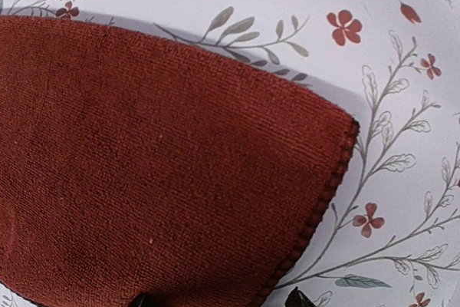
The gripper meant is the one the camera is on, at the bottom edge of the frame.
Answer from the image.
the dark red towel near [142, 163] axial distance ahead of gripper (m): 0.023
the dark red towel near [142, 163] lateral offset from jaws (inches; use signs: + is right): -1.1
